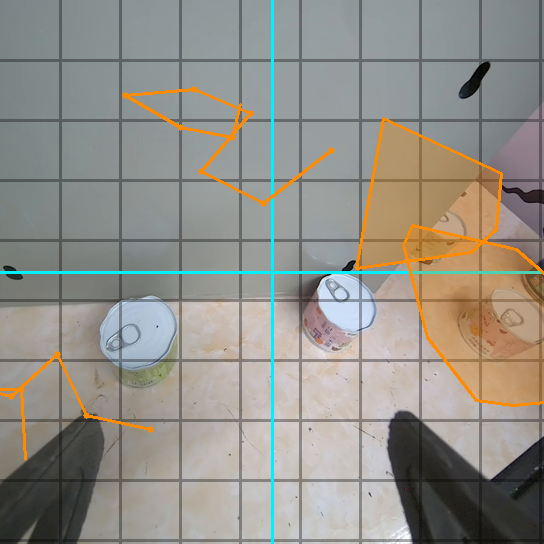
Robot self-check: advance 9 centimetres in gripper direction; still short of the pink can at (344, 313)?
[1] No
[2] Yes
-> [2]
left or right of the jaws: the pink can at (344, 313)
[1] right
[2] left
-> [1]
